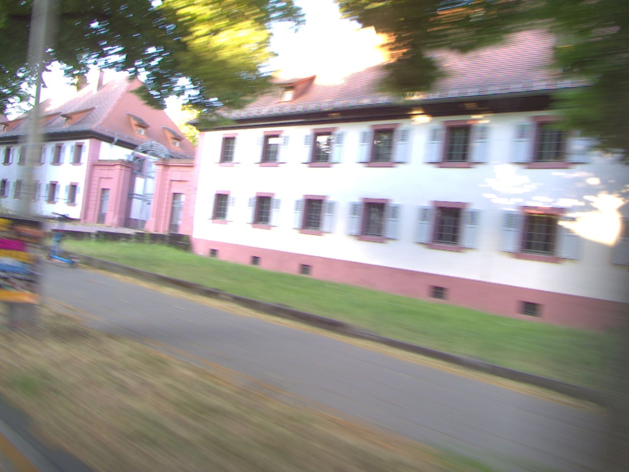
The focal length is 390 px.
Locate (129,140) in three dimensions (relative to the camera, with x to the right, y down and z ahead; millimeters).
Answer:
(-14168, -7052, 31073)

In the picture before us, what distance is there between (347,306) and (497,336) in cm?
306

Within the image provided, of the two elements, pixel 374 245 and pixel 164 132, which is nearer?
pixel 374 245

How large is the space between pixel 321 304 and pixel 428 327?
2319 mm

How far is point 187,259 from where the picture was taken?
14978mm

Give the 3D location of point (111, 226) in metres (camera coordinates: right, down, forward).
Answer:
(-13.49, -0.58, 27.01)

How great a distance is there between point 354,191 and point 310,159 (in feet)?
9.58

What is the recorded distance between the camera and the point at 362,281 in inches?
625

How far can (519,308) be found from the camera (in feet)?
40.9

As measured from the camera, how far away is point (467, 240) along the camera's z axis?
44.8 feet

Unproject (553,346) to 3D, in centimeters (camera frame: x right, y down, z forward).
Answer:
(434, 194, 673)

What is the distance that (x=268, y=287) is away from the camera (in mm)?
10485

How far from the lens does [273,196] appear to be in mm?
19124

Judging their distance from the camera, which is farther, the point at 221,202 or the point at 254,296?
the point at 221,202

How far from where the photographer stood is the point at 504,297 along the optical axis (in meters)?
12.8

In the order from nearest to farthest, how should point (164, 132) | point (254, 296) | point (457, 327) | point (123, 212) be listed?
1. point (457, 327)
2. point (254, 296)
3. point (123, 212)
4. point (164, 132)

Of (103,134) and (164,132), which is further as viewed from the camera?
(164,132)

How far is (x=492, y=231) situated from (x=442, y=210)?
2025 mm

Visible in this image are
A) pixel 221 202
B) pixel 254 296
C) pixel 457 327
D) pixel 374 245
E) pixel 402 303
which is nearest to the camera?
pixel 457 327

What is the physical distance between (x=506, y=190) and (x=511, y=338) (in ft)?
23.8

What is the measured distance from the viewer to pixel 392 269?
1522 cm

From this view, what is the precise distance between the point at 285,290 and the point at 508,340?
5.56 metres

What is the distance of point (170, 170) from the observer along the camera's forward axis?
2442cm
